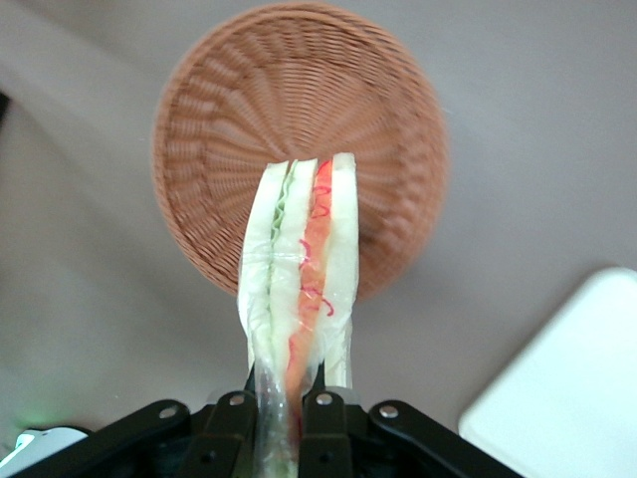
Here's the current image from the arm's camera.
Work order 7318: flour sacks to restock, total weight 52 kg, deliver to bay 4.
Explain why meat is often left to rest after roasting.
Resting lets the juices settle back through the meat, so less is lost when it is carved.
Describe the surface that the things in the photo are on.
They are on a plain, smooth grey surface.
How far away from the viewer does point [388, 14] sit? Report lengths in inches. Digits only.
14.9
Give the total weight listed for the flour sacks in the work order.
The total weight listed is 52 kg.
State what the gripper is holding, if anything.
The gripper is holding a sandwich in a clear plastic wrapper.
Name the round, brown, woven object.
A wicker basket.
